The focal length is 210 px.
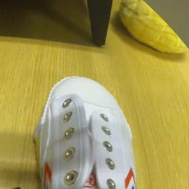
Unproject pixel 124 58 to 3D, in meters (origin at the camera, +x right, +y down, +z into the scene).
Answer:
(0.045, -0.059, 0.296)

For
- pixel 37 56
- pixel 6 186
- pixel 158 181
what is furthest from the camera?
pixel 37 56

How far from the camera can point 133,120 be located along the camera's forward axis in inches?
8.85

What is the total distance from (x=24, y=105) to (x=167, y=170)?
0.546 feet

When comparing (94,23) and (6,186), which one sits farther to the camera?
(94,23)

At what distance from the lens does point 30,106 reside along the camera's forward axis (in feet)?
0.646

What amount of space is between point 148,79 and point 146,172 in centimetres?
14.2

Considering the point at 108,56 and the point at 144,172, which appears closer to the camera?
the point at 144,172

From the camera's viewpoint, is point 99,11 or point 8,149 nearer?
point 8,149

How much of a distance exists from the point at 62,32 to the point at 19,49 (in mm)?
78

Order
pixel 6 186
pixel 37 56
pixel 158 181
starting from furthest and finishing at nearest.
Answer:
pixel 37 56 → pixel 158 181 → pixel 6 186

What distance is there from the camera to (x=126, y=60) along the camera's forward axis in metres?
0.294

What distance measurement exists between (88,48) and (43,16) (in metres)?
0.105

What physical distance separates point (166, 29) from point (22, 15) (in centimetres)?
23.1

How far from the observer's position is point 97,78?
250mm

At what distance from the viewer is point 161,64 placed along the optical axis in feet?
1.046

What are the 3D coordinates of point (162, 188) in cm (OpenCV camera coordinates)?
(7.3, 10.3, 18.3)

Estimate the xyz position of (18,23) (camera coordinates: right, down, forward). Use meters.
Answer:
(-0.106, -0.124, 0.280)

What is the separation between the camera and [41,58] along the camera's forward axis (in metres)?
0.244

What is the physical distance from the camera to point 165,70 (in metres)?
0.312

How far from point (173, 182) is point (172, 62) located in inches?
8.79

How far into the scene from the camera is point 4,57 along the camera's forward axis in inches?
8.97

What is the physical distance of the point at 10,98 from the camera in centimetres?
19.5
